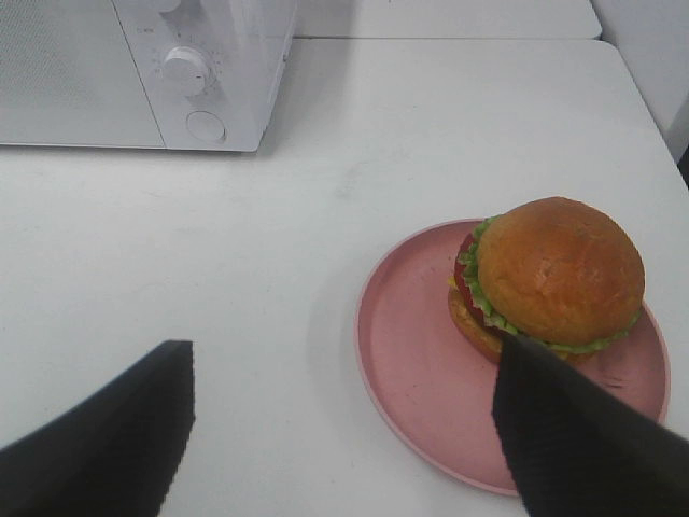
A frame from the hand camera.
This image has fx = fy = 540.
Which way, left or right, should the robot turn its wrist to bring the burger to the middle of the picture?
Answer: right
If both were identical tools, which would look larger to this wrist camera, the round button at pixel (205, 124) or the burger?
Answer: the burger
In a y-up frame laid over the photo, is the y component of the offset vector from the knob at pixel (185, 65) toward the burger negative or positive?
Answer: negative
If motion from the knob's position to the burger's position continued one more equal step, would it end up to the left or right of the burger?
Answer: right
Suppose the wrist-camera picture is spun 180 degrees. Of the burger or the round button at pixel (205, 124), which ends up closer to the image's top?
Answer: the burger
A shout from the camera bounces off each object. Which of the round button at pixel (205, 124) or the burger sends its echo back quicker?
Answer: the burger
